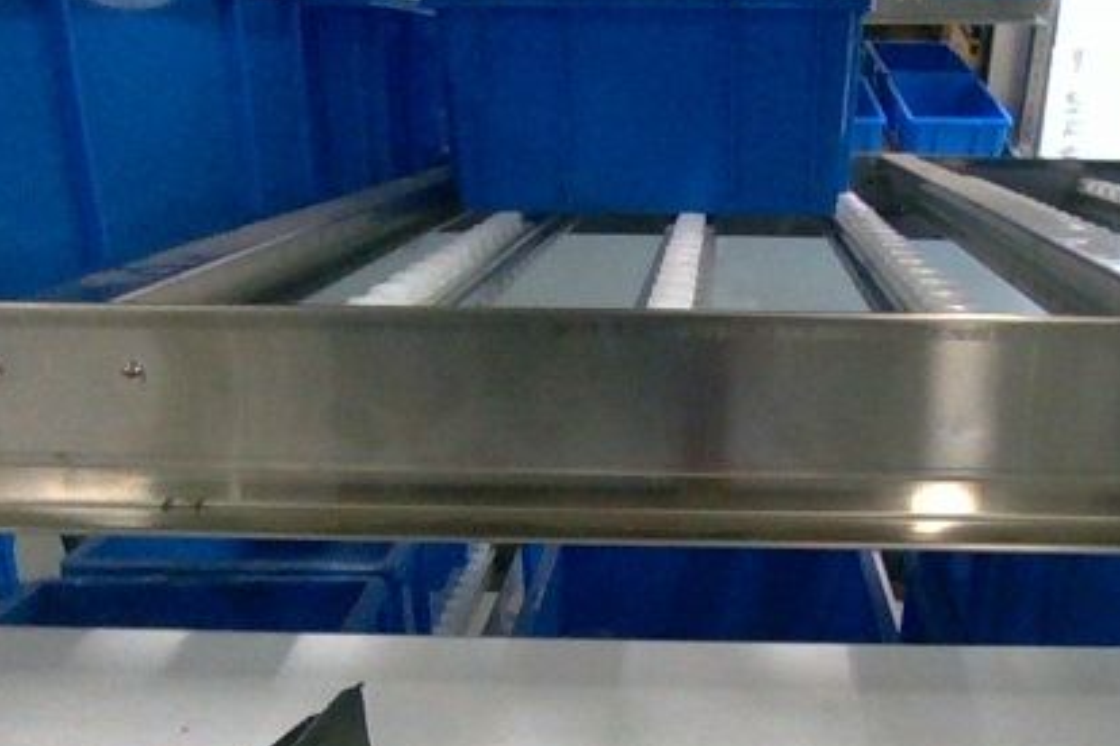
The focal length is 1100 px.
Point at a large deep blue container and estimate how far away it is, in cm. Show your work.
Position in the image: (715, 104)
Opposite edges: (452, 99), (846, 103)
Span in pixels = √((846 − 452)² + (103 − 99)²) = 394 px
Actual span ≈ 31.0 cm
Distance from the camera = focal length × actual span ÷ span in pixels = 1100 × 31.0 ÷ 394 = 86.5 cm
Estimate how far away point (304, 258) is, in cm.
64.1
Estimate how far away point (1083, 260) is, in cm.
57.3
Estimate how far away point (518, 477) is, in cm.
42.9
